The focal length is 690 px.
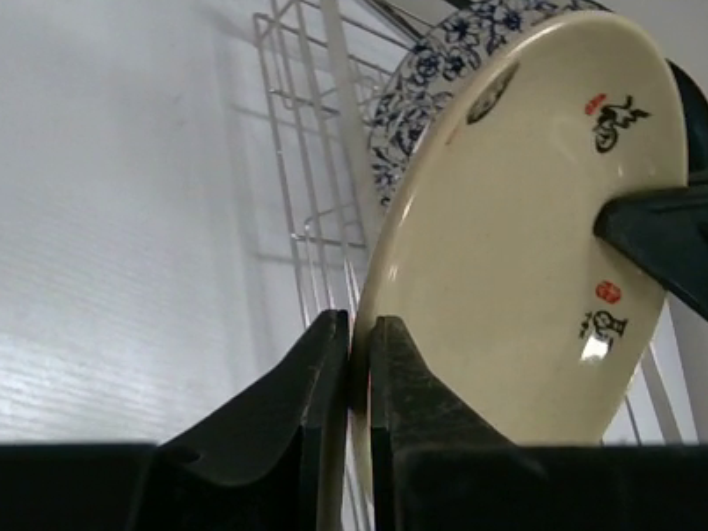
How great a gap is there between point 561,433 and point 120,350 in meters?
0.224

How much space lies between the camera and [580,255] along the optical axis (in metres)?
0.224

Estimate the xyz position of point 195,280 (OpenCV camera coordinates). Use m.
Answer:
(-0.089, 0.008, 0.396)

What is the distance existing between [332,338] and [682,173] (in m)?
0.152

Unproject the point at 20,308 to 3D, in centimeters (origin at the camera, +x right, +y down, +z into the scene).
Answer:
(-15.3, 2.0, 32.2)

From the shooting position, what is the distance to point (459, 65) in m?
0.508

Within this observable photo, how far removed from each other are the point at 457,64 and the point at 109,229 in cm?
28.2

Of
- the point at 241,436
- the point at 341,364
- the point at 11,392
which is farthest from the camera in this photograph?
the point at 11,392

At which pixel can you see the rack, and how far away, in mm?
[303, 118], 516 mm

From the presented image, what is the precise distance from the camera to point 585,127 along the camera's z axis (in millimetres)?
200

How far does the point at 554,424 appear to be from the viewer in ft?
0.730

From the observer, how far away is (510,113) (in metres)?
0.177

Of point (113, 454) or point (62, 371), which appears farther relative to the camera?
point (62, 371)

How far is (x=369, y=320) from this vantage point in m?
0.141

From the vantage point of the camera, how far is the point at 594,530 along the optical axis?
31 millimetres

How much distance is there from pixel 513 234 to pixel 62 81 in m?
0.289

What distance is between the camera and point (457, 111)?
15.3 cm

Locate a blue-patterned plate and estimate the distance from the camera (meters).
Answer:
[426, 83], 0.518 meters

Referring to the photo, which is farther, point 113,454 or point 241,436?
point 241,436
